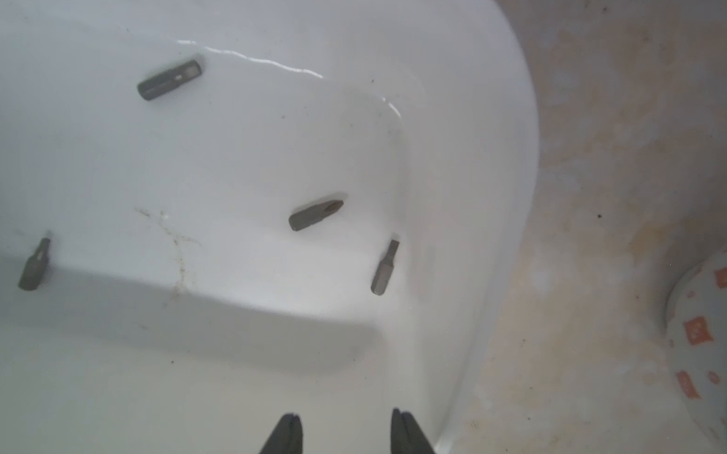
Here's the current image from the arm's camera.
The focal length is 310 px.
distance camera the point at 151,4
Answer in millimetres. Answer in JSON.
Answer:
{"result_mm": 115}
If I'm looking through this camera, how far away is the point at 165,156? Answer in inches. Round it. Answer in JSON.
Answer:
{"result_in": 5}
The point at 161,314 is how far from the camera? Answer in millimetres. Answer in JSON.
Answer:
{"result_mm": 147}
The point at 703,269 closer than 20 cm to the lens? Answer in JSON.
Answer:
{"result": true}
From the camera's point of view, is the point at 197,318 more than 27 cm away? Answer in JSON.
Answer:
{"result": false}
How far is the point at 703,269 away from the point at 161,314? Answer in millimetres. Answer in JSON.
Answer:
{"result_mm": 242}
